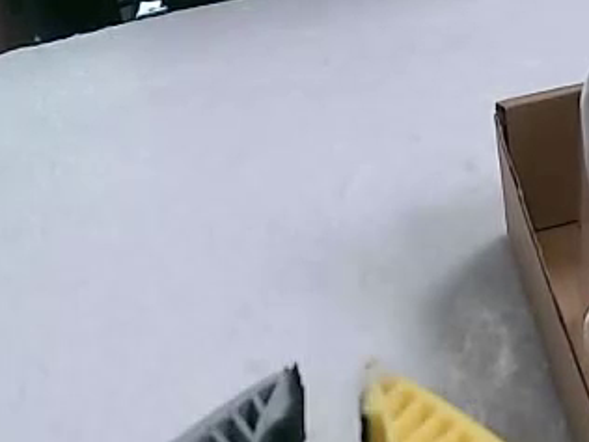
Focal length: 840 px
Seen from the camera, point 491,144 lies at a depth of 39.8 centimetres.
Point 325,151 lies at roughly 42.4 centimetres from the camera.
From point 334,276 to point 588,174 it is 13.7 centimetres.
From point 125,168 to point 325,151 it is 10.8 centimetres.
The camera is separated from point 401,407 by 12.6 centimetres.
